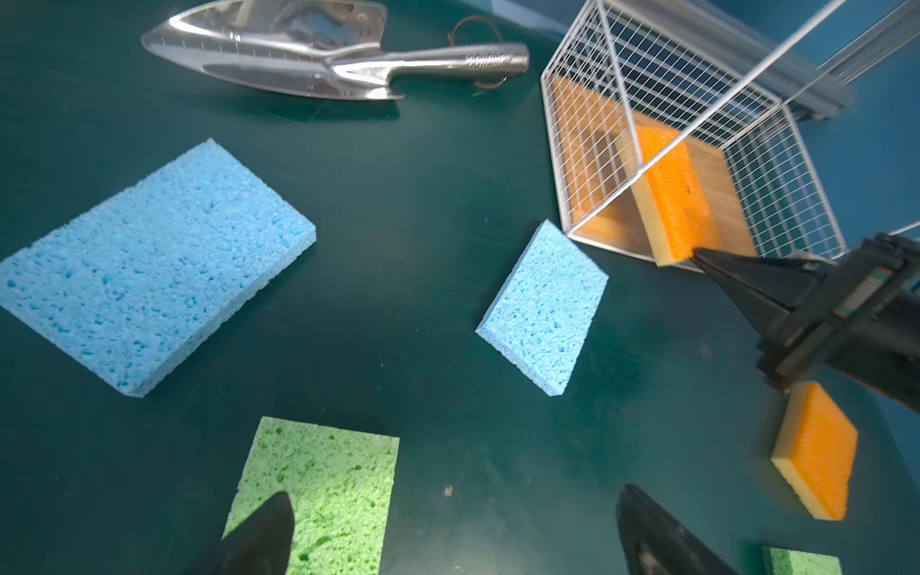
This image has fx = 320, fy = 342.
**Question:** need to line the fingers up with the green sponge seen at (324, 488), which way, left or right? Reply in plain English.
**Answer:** From the hand's current position, the green sponge seen at (324, 488) is to the left.

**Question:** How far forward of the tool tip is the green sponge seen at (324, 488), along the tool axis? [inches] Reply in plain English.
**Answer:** Only counting the approach direction, the green sponge seen at (324, 488) is forward of the fingertip plane by 1.7 inches.

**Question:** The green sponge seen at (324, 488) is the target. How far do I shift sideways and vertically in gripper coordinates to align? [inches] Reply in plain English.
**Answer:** To center the green sponge seen at (324, 488) on the tool axis, the gripper moves 2.4 inches to the left and 2.0 inches down.

